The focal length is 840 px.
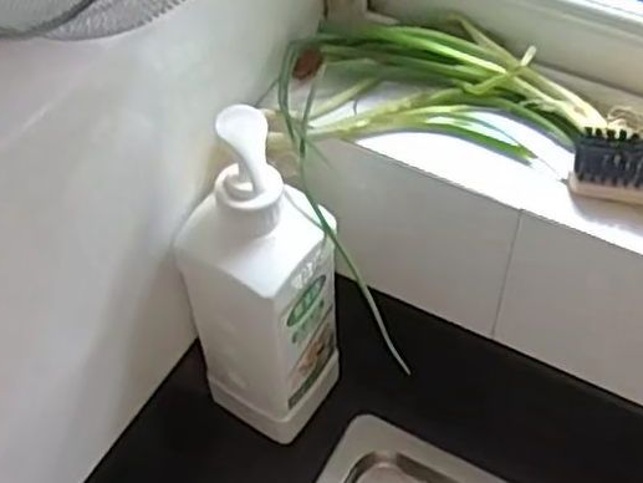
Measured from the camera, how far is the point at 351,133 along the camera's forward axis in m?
0.529

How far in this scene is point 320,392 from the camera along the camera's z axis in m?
0.651

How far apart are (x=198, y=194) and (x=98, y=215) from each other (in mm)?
84

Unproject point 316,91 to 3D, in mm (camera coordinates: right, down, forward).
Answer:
(-3, -99, 553)

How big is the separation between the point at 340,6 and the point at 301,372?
0.848 feet

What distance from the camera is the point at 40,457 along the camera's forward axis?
488 mm

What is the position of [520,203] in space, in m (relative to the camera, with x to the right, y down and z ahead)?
(0.118, -0.022, 0.491)

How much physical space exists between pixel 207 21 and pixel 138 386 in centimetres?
24.1

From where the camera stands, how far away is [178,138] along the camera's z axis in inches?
19.49

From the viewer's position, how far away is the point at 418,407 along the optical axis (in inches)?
27.41

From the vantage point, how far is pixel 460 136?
0.532 metres

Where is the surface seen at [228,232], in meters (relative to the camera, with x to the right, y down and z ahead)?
(-0.055, -0.005, 0.494)

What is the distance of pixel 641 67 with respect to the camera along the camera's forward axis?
0.520 meters

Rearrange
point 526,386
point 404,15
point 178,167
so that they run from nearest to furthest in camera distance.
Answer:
point 178,167
point 404,15
point 526,386

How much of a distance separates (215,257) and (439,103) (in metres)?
0.174

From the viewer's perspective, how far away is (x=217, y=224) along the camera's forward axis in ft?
1.632

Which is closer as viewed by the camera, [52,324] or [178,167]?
[52,324]

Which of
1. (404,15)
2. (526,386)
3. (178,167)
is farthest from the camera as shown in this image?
(526,386)

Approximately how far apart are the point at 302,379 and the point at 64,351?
0.601 ft

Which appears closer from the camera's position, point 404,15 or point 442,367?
point 404,15

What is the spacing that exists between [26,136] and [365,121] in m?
0.218

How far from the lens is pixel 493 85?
1.738ft

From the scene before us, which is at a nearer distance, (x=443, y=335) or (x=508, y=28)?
(x=508, y=28)
